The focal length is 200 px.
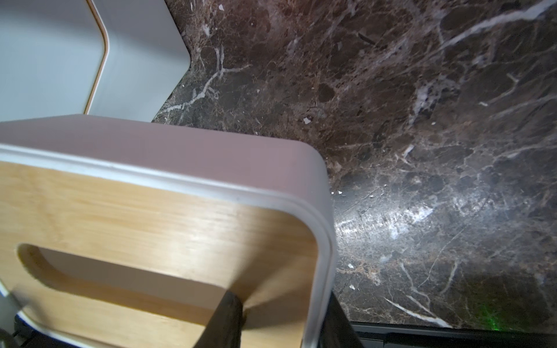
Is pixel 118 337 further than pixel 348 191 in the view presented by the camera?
No

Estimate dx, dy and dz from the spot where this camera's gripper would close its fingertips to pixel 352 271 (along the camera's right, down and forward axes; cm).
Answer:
(8.7, 4.8, 12.8)

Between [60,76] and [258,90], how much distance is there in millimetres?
186

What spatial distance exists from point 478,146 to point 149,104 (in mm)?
375

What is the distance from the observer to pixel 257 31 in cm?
20.8

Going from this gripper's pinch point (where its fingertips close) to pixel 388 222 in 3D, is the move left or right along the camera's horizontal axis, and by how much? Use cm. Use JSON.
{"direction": "right", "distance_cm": 11.0}

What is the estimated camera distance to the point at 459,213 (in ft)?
0.53

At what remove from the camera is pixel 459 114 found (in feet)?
0.48

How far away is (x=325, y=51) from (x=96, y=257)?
0.21m

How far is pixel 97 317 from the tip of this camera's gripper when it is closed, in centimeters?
10.1

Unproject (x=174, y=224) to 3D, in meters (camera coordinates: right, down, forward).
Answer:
(-0.039, 0.016, 0.074)

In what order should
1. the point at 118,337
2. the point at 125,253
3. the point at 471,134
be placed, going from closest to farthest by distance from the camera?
the point at 125,253
the point at 118,337
the point at 471,134

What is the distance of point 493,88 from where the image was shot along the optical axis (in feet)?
0.44

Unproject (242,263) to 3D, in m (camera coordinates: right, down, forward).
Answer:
(-0.013, 0.030, 0.075)

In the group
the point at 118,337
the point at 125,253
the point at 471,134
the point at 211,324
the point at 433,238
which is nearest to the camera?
the point at 211,324

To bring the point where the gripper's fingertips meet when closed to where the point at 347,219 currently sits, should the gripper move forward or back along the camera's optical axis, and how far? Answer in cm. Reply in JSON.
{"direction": "forward", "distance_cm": 11.6}

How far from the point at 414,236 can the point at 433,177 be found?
5.5 centimetres

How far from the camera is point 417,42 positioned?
14.8 centimetres

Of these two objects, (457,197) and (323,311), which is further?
(457,197)

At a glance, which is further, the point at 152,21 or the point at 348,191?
the point at 152,21

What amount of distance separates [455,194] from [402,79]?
98mm

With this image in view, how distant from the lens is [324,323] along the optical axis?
69 millimetres

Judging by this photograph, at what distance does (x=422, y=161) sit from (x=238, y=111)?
20.1cm

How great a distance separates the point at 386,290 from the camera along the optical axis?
209mm

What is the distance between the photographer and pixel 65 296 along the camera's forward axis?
10.2 centimetres

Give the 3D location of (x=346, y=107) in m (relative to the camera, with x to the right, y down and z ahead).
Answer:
(0.067, -0.063, 0.184)

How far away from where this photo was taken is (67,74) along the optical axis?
18.3 cm
